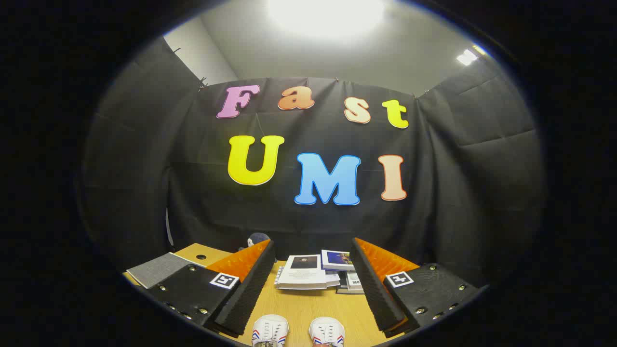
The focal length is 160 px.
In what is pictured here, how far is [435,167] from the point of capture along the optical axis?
758 millimetres

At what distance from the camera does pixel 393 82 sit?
138.1 cm

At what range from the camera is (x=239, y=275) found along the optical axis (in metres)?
0.08

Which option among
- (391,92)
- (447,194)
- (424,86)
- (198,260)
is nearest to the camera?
(198,260)

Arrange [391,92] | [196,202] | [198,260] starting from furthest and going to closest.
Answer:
[391,92] > [196,202] > [198,260]

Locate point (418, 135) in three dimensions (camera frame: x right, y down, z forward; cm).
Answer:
(70.5, -33.7, 84.6)

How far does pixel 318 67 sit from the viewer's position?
1.45 m

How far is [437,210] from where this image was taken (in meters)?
0.69

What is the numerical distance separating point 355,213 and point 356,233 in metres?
0.14

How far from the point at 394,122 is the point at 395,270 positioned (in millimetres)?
1053

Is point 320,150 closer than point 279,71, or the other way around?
point 320,150

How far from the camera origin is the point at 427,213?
0.74 metres

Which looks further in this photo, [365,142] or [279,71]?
[279,71]

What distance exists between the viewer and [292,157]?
848 millimetres

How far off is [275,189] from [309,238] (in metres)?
0.36

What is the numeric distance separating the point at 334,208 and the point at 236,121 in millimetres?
847

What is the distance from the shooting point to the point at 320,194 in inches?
32.37

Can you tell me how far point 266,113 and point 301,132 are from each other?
0.913ft

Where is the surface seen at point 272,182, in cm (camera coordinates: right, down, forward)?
(-21.6, 1.7, 83.1)

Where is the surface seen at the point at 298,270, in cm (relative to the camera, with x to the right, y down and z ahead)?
(-5.2, 37.2, 47.6)

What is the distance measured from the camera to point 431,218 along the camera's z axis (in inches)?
28.47

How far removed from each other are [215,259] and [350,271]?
632mm

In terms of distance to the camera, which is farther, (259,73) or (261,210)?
(259,73)
